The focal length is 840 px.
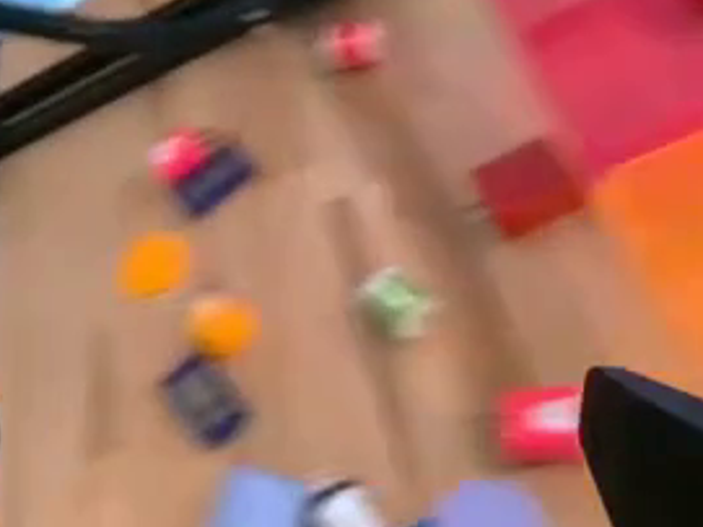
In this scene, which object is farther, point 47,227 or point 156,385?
point 47,227

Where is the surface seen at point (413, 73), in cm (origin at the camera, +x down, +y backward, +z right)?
(-14.3, -64.6, 4.5)

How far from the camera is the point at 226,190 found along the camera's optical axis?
0.653m

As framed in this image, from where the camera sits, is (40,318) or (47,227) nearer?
(40,318)

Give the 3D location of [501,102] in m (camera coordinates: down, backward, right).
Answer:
(-0.112, -0.602, 0.101)

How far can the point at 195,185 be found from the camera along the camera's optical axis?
25.80 inches

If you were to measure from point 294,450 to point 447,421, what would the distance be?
9.6cm

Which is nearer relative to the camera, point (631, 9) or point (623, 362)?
point (623, 362)

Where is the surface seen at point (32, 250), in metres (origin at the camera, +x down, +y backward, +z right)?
(-0.011, -0.704, -0.280)

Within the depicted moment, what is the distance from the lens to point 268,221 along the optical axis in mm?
623

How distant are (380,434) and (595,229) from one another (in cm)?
17.8

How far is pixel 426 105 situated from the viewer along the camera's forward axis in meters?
0.625

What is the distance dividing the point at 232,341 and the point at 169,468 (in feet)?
0.308

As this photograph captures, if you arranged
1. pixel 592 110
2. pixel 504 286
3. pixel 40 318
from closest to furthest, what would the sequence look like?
pixel 504 286
pixel 592 110
pixel 40 318

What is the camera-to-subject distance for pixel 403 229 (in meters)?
0.576

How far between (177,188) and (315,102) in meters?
0.129

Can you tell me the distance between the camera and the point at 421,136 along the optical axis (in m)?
0.613

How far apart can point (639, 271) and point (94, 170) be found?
0.458 meters

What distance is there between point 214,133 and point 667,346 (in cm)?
38.8

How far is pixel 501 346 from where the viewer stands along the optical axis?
50.9 centimetres

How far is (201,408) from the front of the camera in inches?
21.50

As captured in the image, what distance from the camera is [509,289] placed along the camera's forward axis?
20.75 inches

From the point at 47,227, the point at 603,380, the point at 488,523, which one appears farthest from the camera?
the point at 47,227
